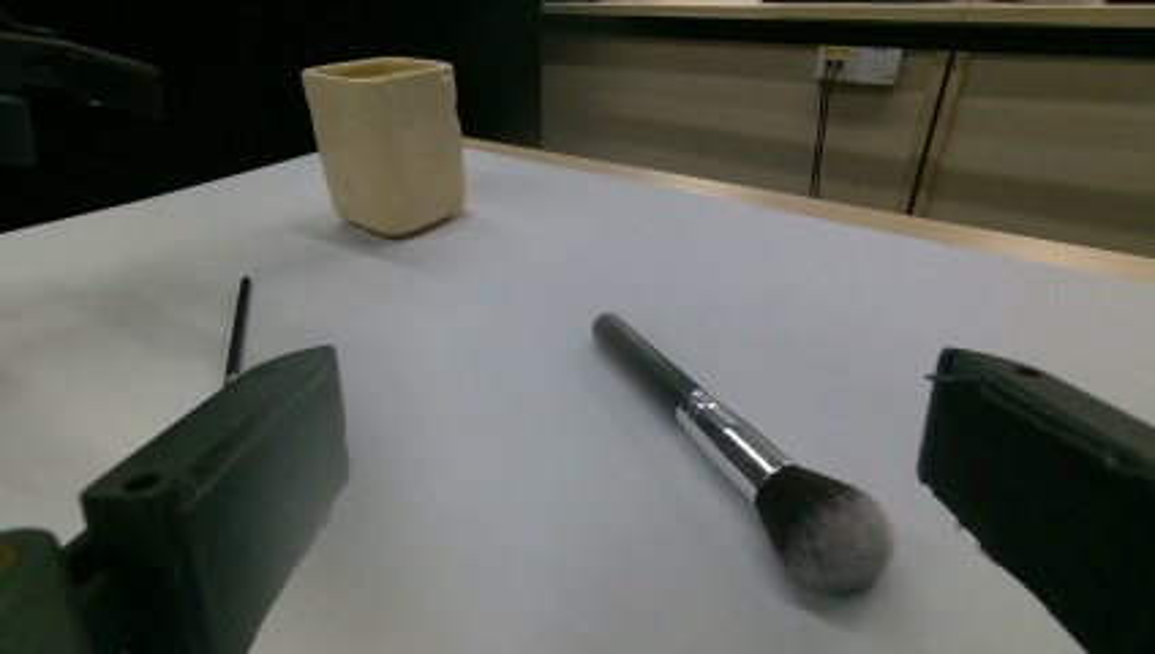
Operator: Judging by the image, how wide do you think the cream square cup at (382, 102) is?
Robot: about 9.7 centimetres
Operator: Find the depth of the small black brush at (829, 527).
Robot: about 16.8 centimetres
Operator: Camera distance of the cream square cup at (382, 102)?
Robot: about 36.9 centimetres
